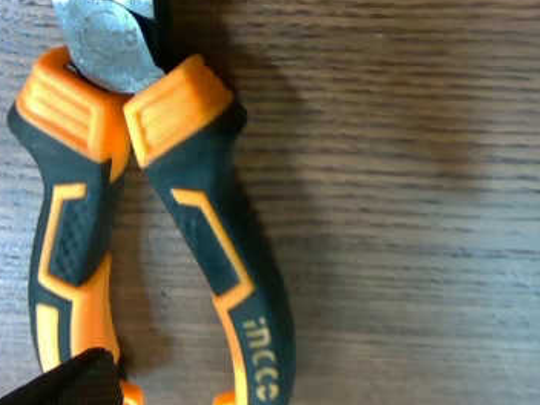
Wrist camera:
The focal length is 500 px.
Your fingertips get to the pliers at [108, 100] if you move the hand 1.7 in to the left, 1.9 in up and 0.8 in forward.
